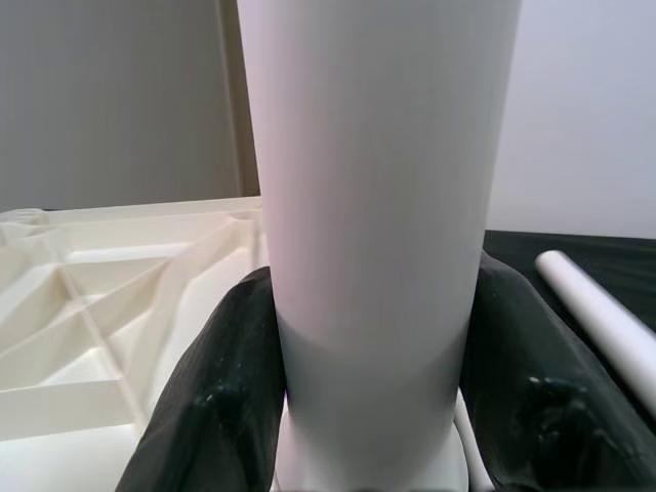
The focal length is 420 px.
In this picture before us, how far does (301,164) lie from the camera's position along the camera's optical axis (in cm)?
5.8

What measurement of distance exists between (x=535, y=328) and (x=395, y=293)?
0.021 metres

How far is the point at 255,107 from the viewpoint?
62 mm

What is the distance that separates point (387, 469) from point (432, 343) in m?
0.031

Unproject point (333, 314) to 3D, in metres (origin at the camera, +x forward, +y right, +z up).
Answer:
(0.063, 0.001, -0.011)

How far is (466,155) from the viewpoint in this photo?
57 mm

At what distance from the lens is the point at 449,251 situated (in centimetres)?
6.0

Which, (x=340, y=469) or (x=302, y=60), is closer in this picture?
(x=302, y=60)

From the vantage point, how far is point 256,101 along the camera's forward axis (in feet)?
0.201

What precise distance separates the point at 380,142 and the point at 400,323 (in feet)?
0.088

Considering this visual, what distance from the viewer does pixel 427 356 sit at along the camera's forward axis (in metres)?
0.067

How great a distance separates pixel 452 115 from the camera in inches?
2.14

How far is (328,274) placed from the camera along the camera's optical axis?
6.1 cm

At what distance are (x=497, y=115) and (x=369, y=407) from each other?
2.00 inches

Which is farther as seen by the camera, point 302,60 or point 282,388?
point 282,388

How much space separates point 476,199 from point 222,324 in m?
0.044

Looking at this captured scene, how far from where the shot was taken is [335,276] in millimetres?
60

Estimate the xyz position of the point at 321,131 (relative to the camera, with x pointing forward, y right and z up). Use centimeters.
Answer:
(5.5, -0.1, 1.4)

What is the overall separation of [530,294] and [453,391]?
0.95 inches

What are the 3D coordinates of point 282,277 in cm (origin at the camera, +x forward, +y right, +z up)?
(6.7, -0.8, -0.6)
